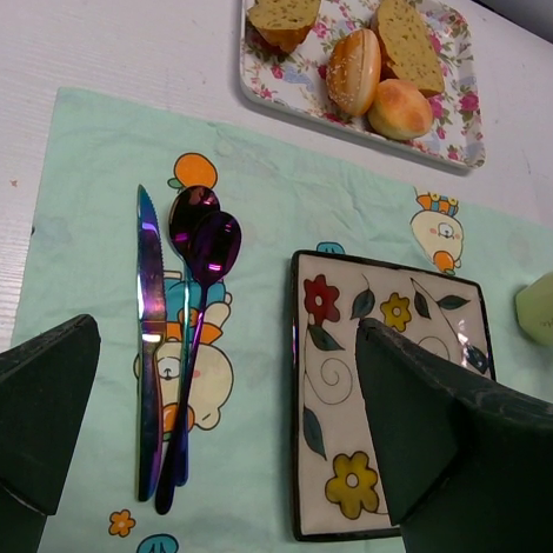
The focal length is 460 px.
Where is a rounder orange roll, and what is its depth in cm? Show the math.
Position in the image: (398, 108)
Opposite edges: (392, 139), (411, 83)
Span in the image = √((411 - 392)² + (139 - 83)²) = 59 px
Physical span ≈ 5.7 cm
Distance = focal length × physical span / span in the image = 460 × 5.7 / 59 = 44.4 cm
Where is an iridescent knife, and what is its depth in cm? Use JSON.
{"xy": [150, 341], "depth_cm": 32.0}
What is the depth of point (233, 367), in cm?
34.2
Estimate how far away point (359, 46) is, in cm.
40.8
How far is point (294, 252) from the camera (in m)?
0.37
